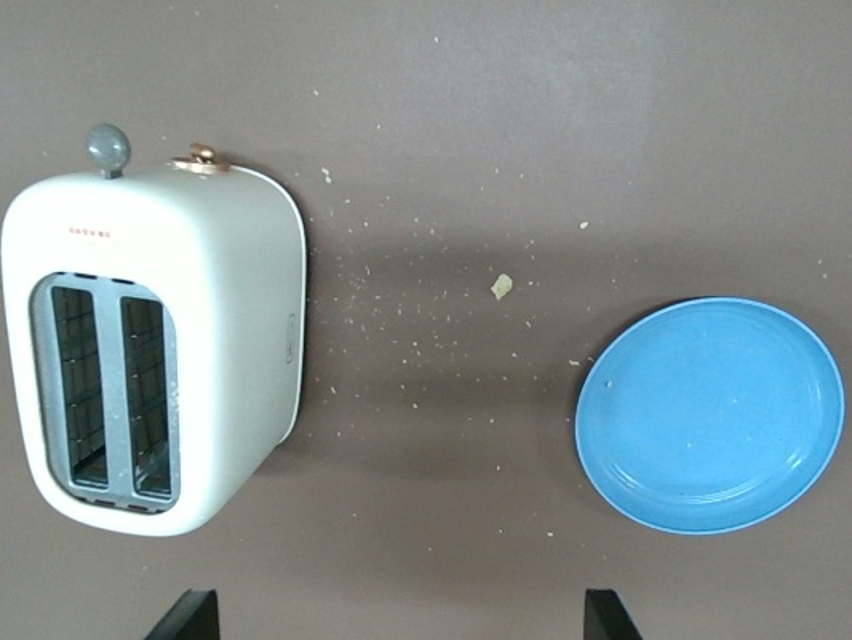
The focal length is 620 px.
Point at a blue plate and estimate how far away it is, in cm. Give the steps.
Location: (710, 410)
Edges: (577, 416), (843, 416)
Size in the image = 843 - 577 = 266 px
Real size ≈ 19.6 cm
Depth = focal length × real size / size in the image = 620 × 19.6 / 266 = 45.7 cm
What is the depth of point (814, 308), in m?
0.457
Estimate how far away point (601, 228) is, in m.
0.455
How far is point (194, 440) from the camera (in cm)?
36.4
